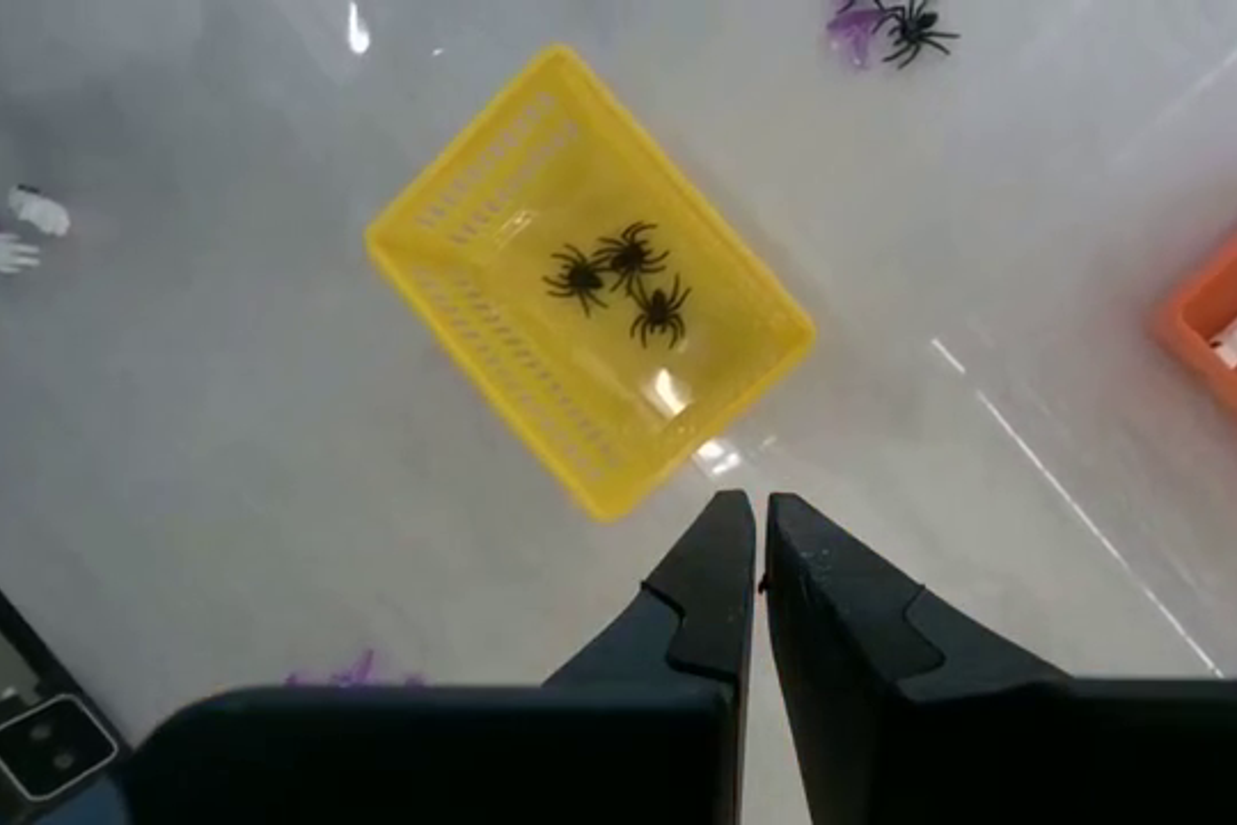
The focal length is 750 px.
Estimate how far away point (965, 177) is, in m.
0.32
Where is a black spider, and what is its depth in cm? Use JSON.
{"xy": [656, 319], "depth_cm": 33.6}
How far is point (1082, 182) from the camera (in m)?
0.31
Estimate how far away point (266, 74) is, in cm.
35.7
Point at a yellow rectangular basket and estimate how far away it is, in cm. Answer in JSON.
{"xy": [550, 173], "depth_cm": 33.0}
